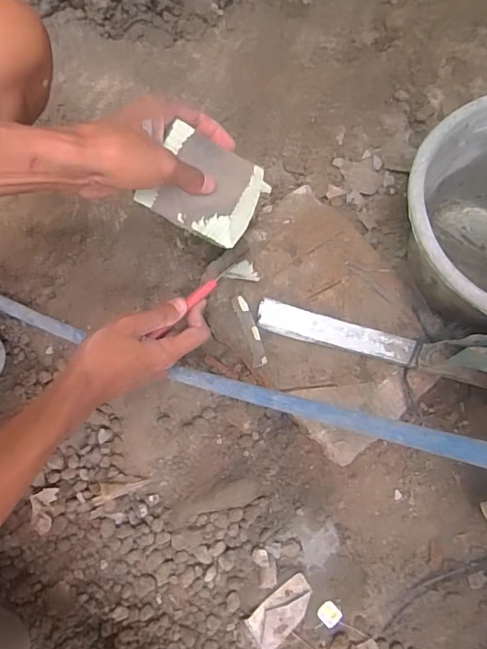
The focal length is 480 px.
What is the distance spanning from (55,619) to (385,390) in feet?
1.53

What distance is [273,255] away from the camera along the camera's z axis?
55.5 centimetres

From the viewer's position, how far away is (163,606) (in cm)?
56.7

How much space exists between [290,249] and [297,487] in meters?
0.29

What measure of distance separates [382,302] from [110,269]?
13.44 inches

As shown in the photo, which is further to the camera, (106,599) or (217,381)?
(106,599)

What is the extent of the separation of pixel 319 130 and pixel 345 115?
0.04 m

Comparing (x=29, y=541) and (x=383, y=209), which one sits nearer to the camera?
(x=29, y=541)

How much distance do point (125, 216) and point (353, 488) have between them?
449 millimetres

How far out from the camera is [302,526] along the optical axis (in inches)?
22.79

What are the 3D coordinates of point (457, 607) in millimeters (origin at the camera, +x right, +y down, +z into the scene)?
(266, 352, 596)

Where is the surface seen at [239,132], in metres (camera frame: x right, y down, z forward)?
(-0.005, -0.267, 0.665)

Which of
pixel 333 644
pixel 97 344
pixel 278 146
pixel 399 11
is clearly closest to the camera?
pixel 97 344

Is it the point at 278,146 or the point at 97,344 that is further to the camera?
the point at 278,146

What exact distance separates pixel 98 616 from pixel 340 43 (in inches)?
33.50

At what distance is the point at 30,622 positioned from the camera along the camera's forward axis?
1.828 ft

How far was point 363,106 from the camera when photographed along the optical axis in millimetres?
672

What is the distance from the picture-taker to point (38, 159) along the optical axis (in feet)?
1.15

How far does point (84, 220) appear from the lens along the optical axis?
0.62 metres

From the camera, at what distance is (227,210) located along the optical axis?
465mm

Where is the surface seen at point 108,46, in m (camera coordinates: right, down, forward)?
(-0.197, -0.403, 0.696)

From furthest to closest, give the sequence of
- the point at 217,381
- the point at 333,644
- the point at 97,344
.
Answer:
the point at 333,644 > the point at 217,381 > the point at 97,344

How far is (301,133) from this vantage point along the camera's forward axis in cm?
66.0
